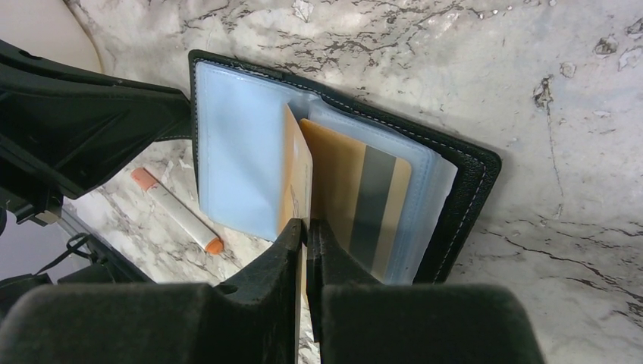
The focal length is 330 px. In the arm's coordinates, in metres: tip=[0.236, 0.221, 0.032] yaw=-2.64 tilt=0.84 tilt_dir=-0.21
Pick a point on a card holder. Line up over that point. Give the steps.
Card holder: pixel (470, 177)
Where the gripper would land: (337, 208)
Offset right in the picture ≈ 0.061 m
Offset up in the picture ≈ 0.033 m
Picture right, in the arm's axes = (cos(yaw), sin(yaw)) = (cos(-2.64), sin(-2.64)) = (-0.877, -0.481)
Picture up, in the arm's axes = (-sin(yaw), cos(yaw)) = (0.481, -0.877)
Move = offset right * picture right + offset up * picture up = 0.061 * (-0.877, -0.481) + 0.033 * (0.481, -0.877) = (-0.038, -0.058) m
Goal = tip + move = (0.236, 0.221) + (-0.038, -0.058) = (0.198, 0.163) m
Length of the move = sqrt((-0.038)^2 + (-0.058)^2) = 0.069 m
Lined up already (within 0.02 m)? 0.069 >= 0.02, so no
